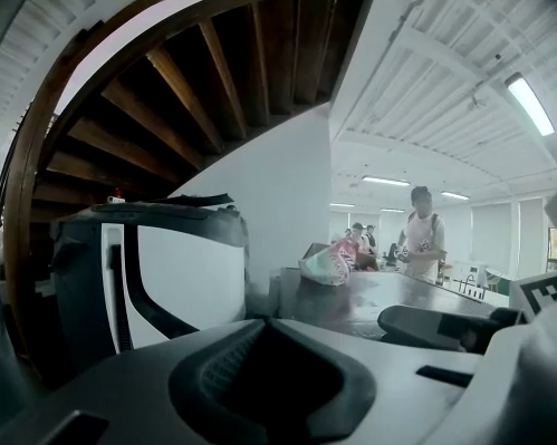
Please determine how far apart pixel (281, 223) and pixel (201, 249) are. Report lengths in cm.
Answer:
Roughly 141.8 cm.
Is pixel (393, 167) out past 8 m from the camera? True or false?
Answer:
False.
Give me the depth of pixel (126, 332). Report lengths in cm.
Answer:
Roughly 30.5 cm.
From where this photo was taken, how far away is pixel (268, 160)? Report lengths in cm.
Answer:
Roughly 179.6 cm.
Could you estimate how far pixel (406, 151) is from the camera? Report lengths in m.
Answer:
Roughly 2.771 m.
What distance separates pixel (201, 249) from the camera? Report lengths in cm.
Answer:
Roughly 40.6 cm.
